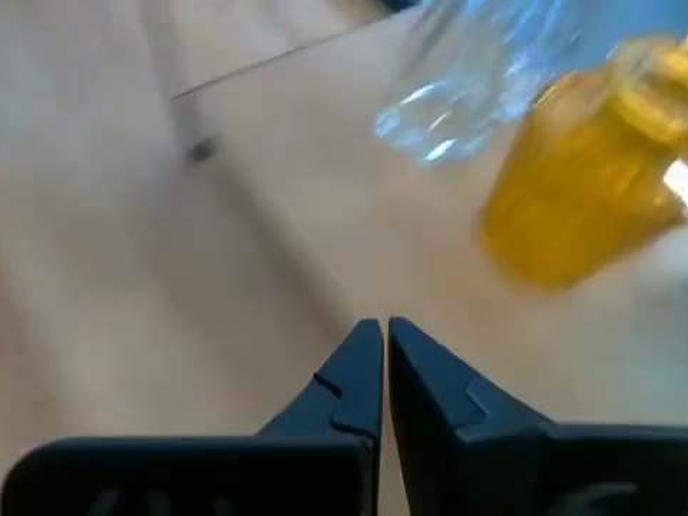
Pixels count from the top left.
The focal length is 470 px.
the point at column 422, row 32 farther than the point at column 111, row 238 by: 0.046 metres.
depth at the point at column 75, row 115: 0.296 metres.
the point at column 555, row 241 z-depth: 0.187 metres.
